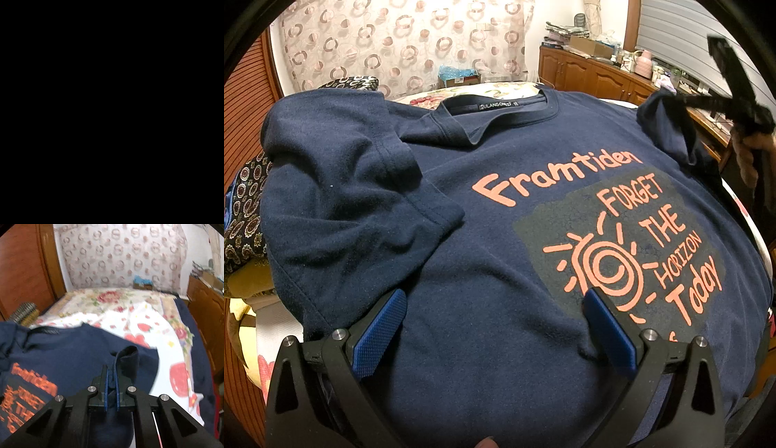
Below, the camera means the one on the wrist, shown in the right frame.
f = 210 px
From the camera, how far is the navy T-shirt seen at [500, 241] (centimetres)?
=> 13.1
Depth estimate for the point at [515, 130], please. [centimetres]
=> 20.7
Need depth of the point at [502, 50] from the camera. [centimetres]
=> 143.6
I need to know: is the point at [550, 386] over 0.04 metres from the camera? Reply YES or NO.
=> YES.
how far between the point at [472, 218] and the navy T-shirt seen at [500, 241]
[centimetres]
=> 2.5
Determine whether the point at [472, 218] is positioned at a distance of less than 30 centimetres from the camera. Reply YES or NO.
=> YES.
